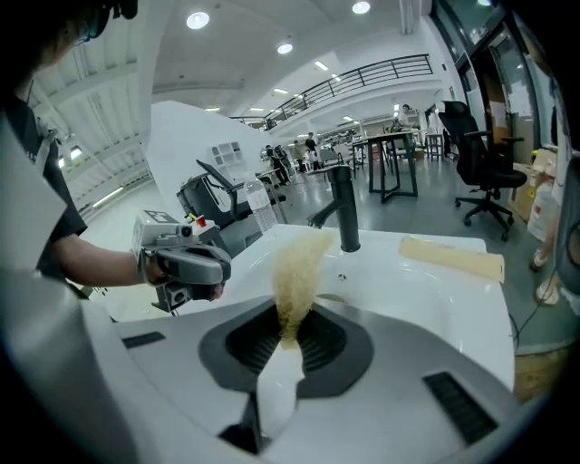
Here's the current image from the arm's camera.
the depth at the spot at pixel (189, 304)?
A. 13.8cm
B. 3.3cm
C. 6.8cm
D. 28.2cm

D. 28.2cm

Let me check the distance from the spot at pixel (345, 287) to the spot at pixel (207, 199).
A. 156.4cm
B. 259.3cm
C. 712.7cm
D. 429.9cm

B. 259.3cm

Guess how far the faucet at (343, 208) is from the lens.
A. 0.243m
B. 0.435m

A. 0.243m

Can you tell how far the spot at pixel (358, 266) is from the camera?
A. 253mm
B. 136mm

A. 253mm

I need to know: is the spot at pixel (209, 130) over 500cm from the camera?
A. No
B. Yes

A. No

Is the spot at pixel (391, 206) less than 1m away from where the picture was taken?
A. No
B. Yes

A. No

